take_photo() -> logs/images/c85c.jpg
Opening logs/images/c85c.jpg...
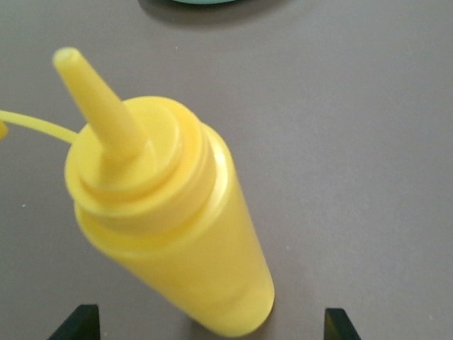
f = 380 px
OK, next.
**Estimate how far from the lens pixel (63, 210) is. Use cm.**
28.2 centimeters

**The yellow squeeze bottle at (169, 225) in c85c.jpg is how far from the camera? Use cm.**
9.4 centimeters

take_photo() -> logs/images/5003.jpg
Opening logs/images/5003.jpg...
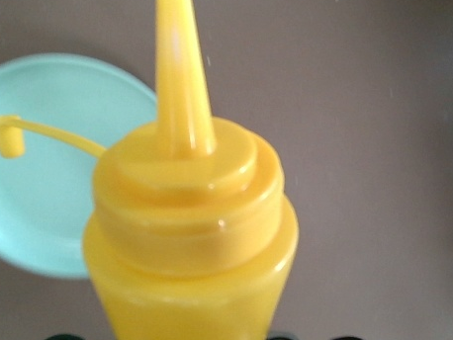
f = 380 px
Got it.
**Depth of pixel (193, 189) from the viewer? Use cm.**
7.0 centimeters

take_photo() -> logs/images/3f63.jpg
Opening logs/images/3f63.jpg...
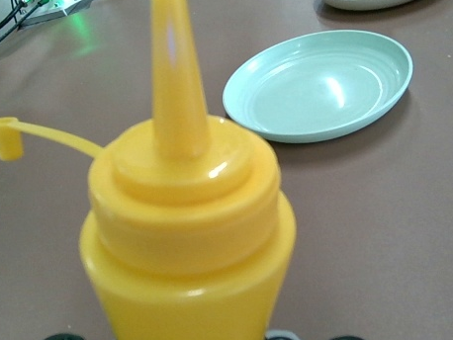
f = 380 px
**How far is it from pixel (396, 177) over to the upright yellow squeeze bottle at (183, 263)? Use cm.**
27.9 centimeters

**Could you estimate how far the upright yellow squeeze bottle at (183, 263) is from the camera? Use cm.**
7.0 centimeters

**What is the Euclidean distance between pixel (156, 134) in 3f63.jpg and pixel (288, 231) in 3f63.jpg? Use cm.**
3.5 centimeters

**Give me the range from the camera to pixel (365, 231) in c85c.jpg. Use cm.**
22.6 centimeters

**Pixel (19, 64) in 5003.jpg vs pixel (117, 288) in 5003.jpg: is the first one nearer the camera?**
no

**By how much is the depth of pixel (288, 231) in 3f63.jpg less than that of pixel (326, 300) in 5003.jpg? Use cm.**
37.5 centimeters

